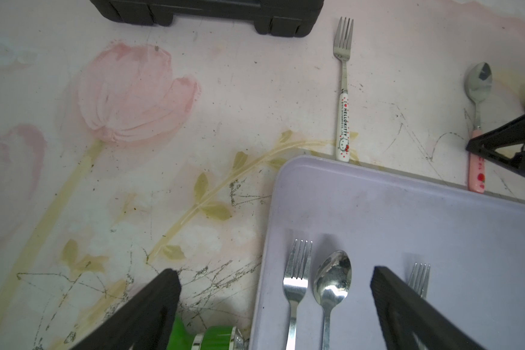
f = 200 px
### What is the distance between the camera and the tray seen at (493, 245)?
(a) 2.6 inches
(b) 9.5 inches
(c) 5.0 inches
b

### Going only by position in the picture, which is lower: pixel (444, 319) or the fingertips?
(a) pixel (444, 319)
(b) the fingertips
a

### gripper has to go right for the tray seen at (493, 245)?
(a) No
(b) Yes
b

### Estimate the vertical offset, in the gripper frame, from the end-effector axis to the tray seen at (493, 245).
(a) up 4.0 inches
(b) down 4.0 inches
b

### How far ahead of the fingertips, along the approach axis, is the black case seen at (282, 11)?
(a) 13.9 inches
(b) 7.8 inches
b

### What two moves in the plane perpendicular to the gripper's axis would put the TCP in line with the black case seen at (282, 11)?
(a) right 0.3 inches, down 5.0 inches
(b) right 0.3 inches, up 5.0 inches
b

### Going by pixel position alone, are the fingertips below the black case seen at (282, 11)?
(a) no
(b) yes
b

